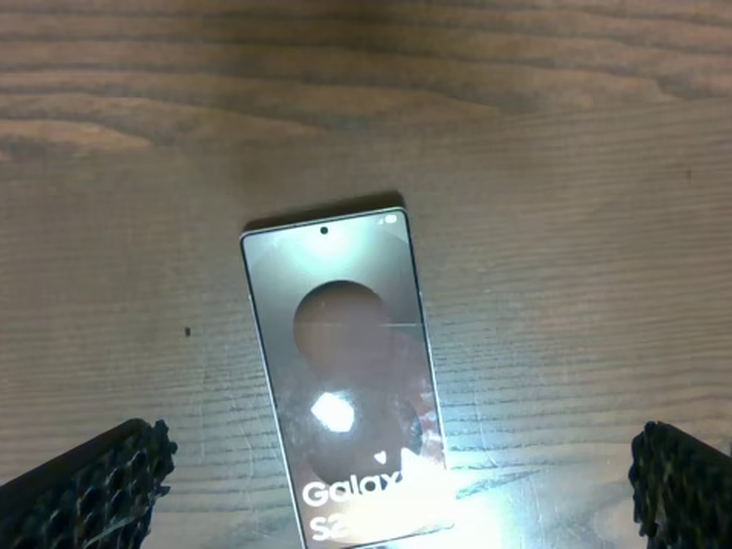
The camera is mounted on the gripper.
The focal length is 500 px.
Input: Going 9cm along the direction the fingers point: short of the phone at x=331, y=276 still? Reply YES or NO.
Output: YES
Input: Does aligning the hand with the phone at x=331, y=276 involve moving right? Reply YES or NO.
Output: NO
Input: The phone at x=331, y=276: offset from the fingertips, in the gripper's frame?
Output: left: 3.1cm / down: 2.7cm / forward: 13.0cm
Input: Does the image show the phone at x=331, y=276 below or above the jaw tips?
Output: above
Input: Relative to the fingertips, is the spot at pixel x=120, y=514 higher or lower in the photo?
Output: lower
